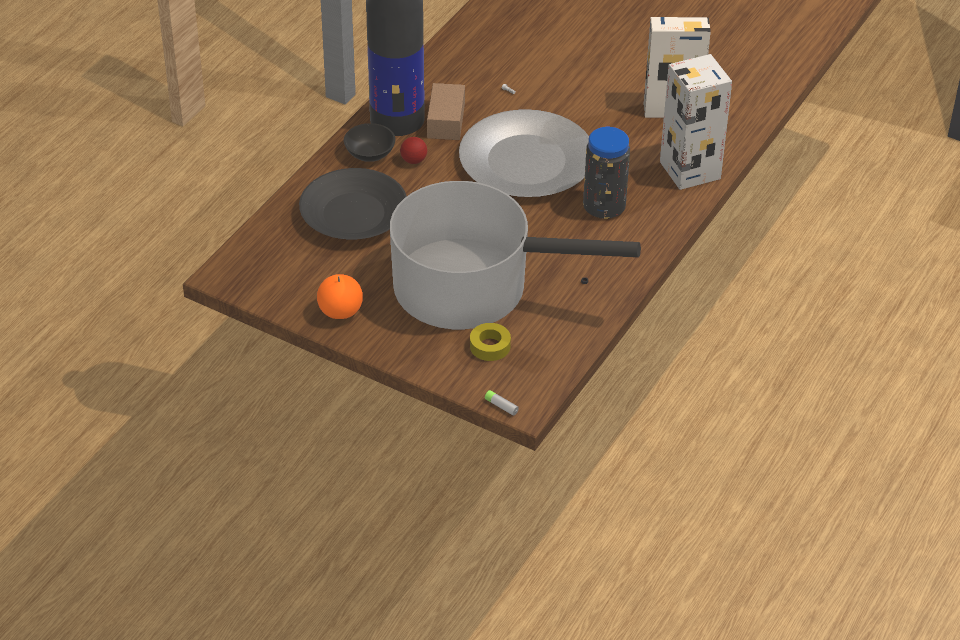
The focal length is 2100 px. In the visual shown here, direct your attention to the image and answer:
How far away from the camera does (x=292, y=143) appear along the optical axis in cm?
456.7

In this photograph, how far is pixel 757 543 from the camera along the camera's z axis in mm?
3777

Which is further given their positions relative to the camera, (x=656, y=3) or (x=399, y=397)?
(x=399, y=397)

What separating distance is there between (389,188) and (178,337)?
1.033 meters

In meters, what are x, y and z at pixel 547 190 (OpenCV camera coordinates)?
(0.104, -0.200, 3.244)

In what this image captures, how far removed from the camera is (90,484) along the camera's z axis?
152.06 inches

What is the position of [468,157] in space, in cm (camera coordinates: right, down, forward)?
(-1.8, -25.5, 329.9)

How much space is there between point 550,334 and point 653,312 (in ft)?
3.895

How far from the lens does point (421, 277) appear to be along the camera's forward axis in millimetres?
2991

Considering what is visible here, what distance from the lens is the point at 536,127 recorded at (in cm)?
336.3

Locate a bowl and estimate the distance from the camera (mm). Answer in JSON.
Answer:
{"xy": [369, 141], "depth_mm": 3339}

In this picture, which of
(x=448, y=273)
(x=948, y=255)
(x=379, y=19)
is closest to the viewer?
(x=448, y=273)

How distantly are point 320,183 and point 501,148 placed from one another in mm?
301

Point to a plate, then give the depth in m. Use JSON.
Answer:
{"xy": [525, 152], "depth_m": 3.326}

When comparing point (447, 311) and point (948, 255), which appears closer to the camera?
point (447, 311)

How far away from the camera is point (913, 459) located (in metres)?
3.925

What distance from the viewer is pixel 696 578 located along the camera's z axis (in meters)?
3.718

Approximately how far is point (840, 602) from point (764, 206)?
105.1 centimetres

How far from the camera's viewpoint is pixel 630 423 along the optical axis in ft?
13.071
